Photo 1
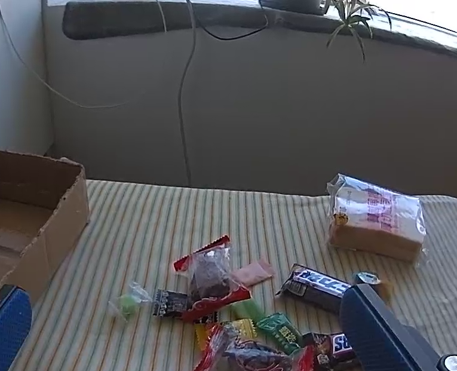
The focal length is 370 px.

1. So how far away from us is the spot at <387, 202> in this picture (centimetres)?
38.2 centimeters
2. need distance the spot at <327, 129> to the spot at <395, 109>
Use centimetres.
16.9 centimeters
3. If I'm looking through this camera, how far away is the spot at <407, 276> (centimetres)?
34.3 centimeters
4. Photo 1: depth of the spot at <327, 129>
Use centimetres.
76.7 centimeters
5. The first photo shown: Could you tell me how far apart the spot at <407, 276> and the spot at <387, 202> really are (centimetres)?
8.5 centimeters
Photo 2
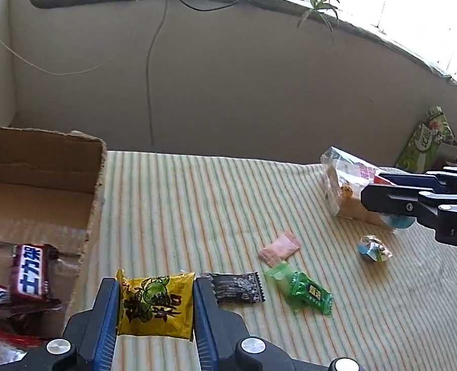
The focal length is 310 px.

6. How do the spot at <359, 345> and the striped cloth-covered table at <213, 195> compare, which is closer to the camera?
the spot at <359, 345>
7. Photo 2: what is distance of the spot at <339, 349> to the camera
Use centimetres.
22.7 centimeters
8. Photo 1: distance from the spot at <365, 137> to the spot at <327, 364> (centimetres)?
63.2 centimeters
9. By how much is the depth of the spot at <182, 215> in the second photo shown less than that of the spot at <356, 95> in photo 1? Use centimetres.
44.2 centimeters
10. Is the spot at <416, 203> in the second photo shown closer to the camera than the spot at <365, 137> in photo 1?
yes
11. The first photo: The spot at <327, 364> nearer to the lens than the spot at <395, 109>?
yes
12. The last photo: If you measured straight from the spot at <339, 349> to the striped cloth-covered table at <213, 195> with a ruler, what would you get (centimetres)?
19.7 centimeters
